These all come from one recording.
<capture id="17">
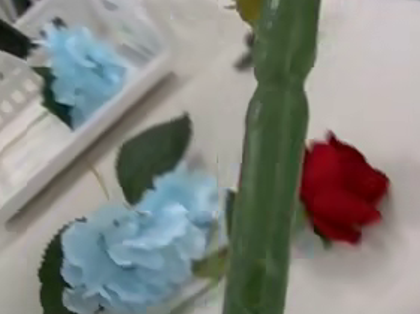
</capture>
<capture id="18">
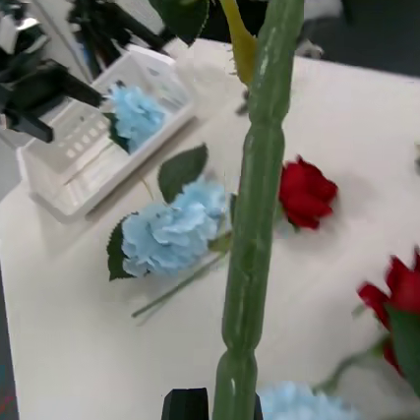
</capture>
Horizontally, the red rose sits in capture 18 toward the right.
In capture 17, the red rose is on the right.
